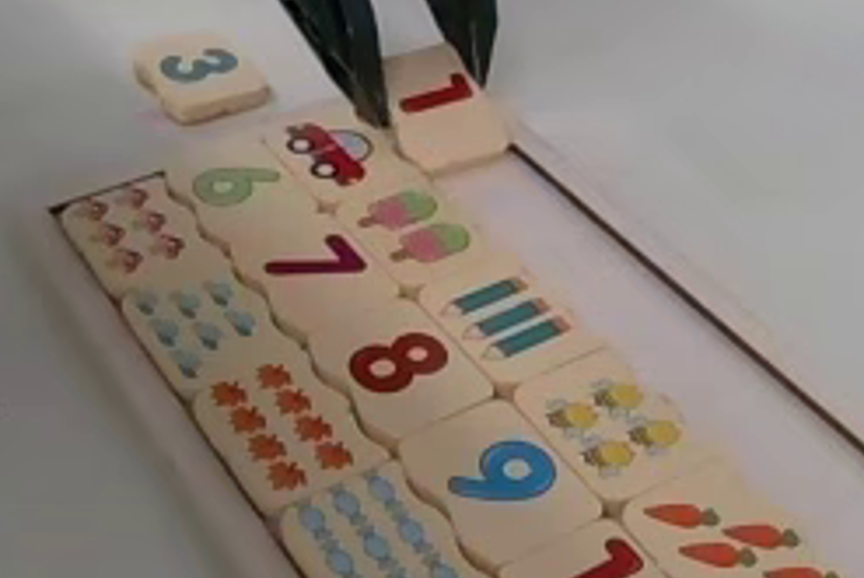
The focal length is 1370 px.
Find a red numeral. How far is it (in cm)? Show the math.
Location: (379, 369)
Opposite edges: (353, 380), (446, 349)
Size in the image = √((446 − 353)² + (380 − 349)²) = 98 px
Physical size ≈ 2.1 cm
Depth = focal length × physical size / size in the image = 1370 × 2.1 / 98 = 29.4 cm
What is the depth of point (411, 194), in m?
0.33
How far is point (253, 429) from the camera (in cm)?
26.8
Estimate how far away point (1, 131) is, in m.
0.36
